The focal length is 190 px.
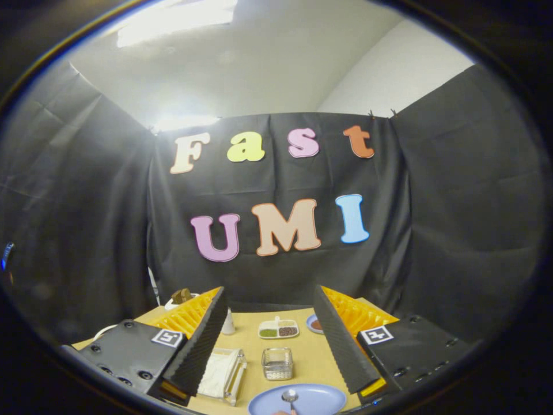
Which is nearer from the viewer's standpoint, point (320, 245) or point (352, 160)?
point (320, 245)

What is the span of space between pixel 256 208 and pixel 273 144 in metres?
0.475

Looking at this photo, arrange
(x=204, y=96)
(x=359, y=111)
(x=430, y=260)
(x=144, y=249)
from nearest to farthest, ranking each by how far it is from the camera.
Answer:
1. (x=430, y=260)
2. (x=144, y=249)
3. (x=359, y=111)
4. (x=204, y=96)

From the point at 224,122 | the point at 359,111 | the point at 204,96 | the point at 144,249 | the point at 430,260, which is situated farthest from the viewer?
the point at 204,96

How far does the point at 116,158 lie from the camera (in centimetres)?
80.3

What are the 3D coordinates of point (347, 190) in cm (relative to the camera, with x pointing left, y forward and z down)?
(-41.4, 104.2, -11.6)

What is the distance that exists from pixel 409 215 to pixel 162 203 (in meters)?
1.560

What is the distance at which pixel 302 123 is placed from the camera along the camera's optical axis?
1.167m

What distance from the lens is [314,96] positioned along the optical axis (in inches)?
95.35

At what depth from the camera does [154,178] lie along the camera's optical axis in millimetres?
1086

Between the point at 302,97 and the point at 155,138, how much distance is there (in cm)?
226.5

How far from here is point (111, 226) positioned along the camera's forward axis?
736mm

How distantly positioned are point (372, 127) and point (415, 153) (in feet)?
1.333

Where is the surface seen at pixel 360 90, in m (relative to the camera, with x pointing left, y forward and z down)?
(-0.942, 1.551, -1.510)

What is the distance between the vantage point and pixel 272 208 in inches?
40.35

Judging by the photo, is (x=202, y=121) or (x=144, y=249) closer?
(x=144, y=249)

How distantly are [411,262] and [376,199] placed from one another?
0.508 m

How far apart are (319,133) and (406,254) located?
3.392 feet

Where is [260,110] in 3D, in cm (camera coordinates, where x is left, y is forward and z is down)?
(24.8, 259.5, -175.9)

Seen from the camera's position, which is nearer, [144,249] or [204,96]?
[144,249]

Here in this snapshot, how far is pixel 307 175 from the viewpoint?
1.069 m

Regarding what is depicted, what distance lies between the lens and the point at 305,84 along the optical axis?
213.0 centimetres

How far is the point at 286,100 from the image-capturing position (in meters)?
2.450
